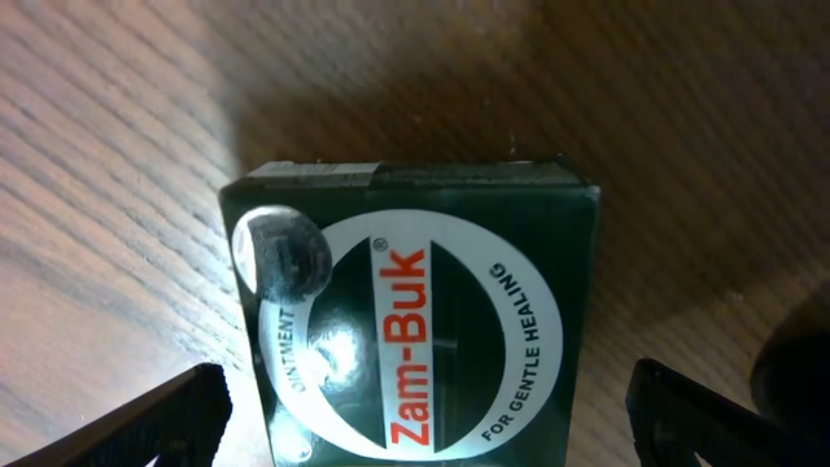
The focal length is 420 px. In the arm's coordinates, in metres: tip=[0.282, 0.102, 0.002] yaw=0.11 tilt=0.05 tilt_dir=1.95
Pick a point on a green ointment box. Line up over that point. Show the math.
Green ointment box: at (416, 358)
Going straight down, the gripper lands at: (413, 383)
Offset right in the picture ≈ 0.001 m
Offset up in the picture ≈ 0.018 m
Picture right, in the arm's axes = (cos(yaw), sin(yaw)) = (cos(0.11), sin(0.11)) = (0.994, 0.110)
Picture up, in the arm's axes = (-sin(yaw), cos(yaw)) = (-0.110, 0.994)
Move = offset right · picture right + offset up · picture up = 0.001 · (0.994, 0.110) + 0.018 · (-0.110, 0.994) = (-0.001, 0.018) m
New position = tip + move = (0.282, 0.102) + (-0.001, 0.018) = (0.281, 0.120) m
Distance to move = √((-0.001)² + 0.018²) = 0.018 m
Lined up before the move (within 0.02 m)? 0.018 < 0.02, so yes
